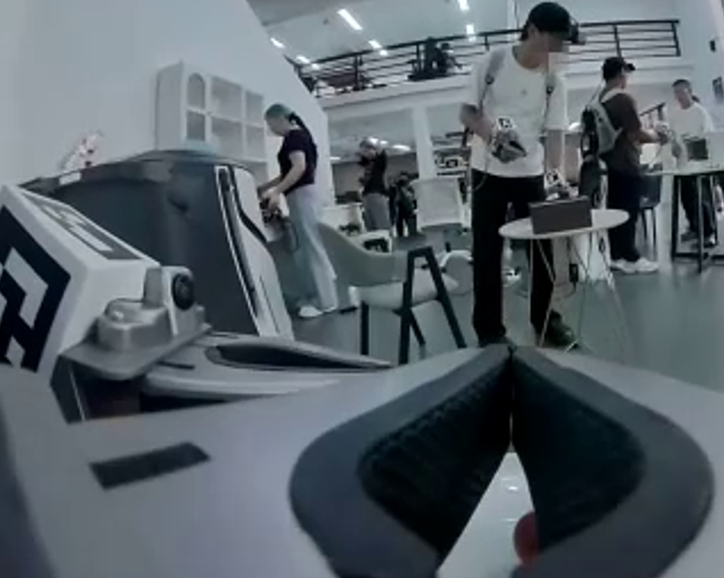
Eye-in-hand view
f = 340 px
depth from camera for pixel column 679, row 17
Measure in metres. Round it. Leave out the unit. 2.6
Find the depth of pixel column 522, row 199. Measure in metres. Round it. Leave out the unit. 1.4
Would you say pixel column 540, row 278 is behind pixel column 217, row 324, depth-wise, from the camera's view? yes
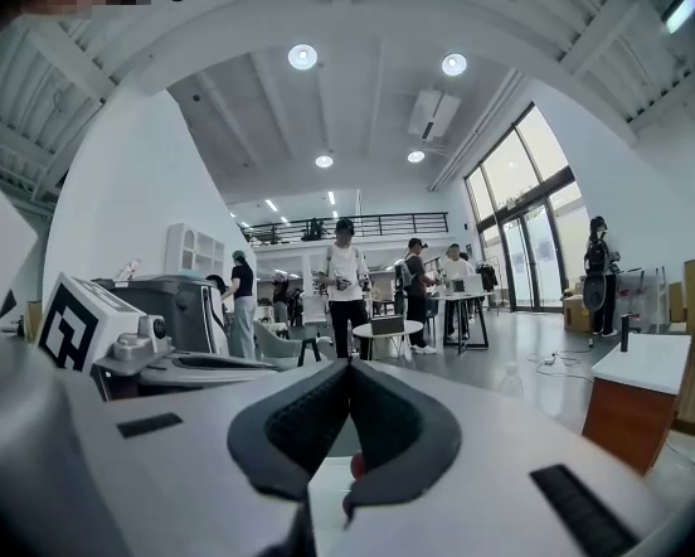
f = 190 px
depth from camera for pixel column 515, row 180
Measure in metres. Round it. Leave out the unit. 3.0
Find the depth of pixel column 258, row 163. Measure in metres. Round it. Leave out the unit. 4.7
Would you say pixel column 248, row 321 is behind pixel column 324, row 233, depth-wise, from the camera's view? no
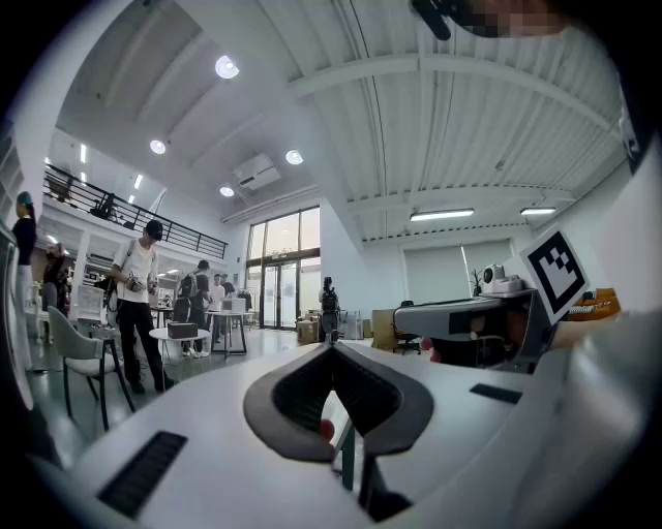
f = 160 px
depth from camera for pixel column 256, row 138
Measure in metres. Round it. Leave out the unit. 3.2
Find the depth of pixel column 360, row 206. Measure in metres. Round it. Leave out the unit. 2.4
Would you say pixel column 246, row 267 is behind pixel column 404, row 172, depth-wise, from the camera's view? yes
